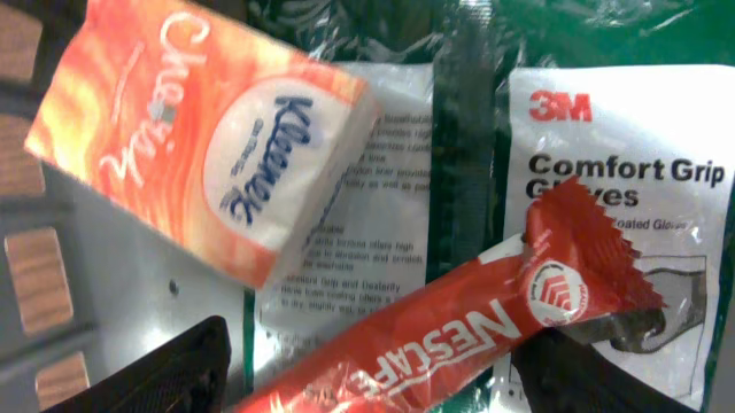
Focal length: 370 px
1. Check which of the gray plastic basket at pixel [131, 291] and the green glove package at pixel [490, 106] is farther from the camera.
the gray plastic basket
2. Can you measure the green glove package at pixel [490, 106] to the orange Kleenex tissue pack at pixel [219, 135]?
about 6.6 centimeters
